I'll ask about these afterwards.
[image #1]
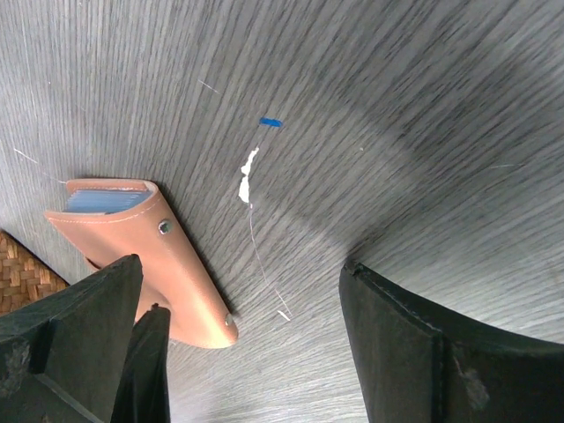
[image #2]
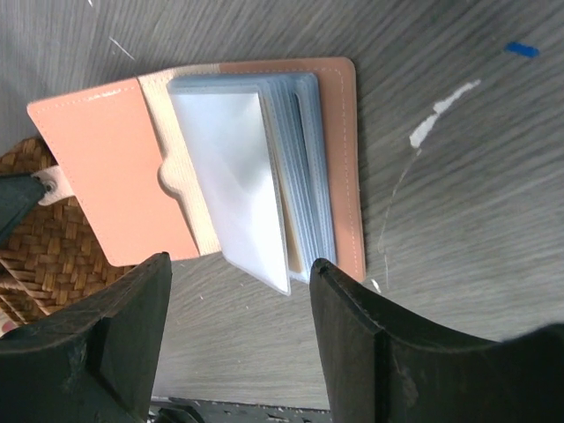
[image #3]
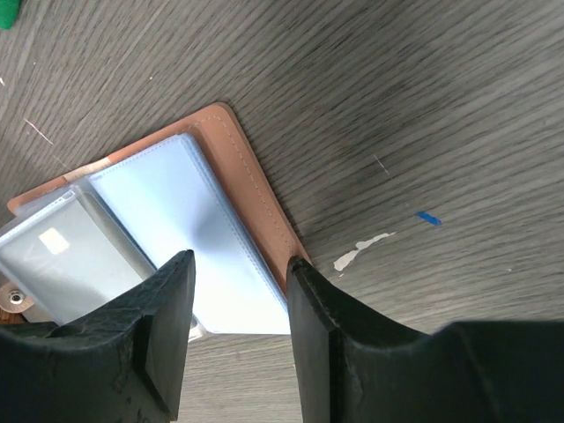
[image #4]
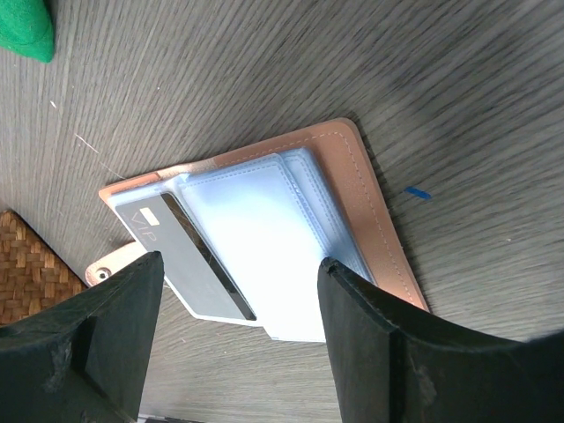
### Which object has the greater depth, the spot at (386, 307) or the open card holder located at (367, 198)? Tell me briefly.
My answer is the open card holder located at (367, 198).

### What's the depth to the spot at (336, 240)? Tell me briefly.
About 5.6 inches.

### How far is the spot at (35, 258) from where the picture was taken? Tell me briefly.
About 12.7 inches.

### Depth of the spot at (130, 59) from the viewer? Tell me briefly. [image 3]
5.0 inches from the camera.

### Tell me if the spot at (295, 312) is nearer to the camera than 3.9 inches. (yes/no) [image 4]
no

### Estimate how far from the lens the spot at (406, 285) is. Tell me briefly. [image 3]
It's about 5.5 inches away.

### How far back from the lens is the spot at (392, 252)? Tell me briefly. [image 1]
Approximately 5.4 inches.

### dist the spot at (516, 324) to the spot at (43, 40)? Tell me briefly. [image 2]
I'd say 11.0 inches.

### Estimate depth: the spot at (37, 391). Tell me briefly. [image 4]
Its depth is about 2.2 inches.

